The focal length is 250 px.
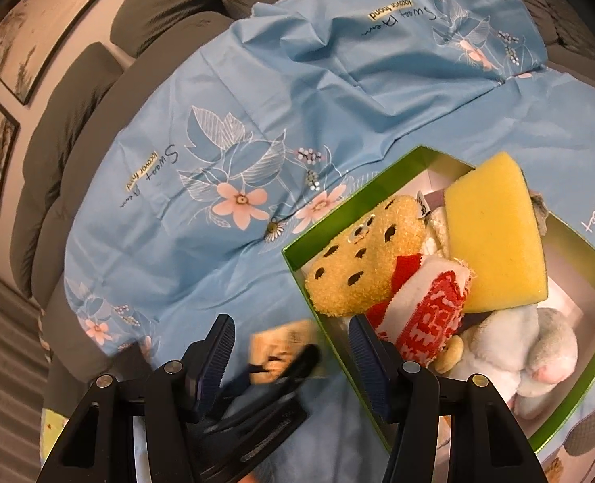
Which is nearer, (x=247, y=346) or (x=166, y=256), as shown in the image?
(x=247, y=346)

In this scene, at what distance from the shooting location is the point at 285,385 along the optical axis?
14.7 cm

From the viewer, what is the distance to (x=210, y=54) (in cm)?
29.4

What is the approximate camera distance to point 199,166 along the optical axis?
36.1 centimetres

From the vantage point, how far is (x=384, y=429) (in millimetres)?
112

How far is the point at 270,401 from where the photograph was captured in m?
0.131

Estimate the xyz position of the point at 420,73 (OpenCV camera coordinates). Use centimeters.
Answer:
(21.1, -29.2, 31.8)

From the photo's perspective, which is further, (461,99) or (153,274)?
(153,274)

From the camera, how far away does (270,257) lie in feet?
1.290

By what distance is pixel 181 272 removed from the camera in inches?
17.91

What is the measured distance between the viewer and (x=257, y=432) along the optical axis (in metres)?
0.106

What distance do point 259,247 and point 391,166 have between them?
0.890 feet

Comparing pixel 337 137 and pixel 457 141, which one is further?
pixel 337 137

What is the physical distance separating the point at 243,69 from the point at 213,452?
1.384 ft

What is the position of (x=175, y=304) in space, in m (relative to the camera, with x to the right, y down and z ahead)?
(-0.280, 0.143, 0.510)

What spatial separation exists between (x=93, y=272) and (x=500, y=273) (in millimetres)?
700

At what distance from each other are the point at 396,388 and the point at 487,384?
0.035 meters

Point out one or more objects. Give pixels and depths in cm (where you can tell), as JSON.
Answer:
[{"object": "green box", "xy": [592, 341]}, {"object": "blue sheet", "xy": [254, 112], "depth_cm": 32.3}]
